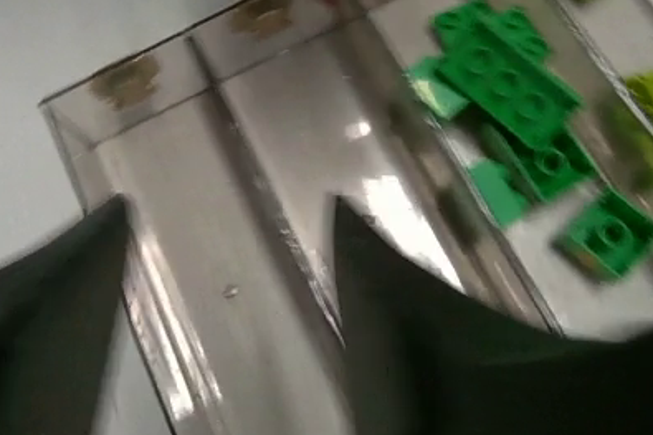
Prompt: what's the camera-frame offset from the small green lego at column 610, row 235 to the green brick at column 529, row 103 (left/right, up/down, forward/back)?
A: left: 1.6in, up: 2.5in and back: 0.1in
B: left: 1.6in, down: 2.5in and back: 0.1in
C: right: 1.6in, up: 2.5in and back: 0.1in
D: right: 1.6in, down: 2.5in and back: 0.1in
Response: A

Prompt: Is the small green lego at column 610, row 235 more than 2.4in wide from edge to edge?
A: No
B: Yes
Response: A

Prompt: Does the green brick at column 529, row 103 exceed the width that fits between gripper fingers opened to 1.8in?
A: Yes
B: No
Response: B

